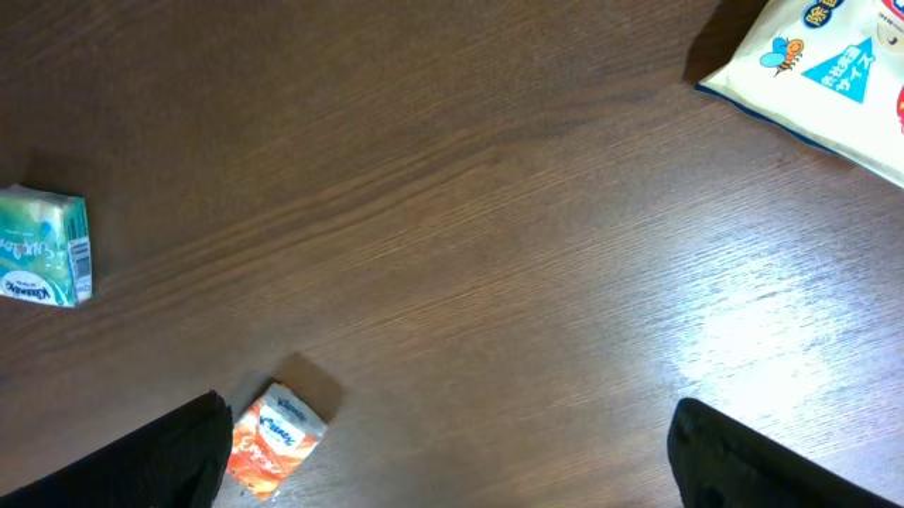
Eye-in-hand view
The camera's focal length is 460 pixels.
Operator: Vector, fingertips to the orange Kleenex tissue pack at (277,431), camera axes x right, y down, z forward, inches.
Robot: (-4.9, 3.8, 9.4)
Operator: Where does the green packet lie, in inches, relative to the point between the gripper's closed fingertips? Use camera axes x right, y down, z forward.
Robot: (-10.4, -1.5, 8.0)
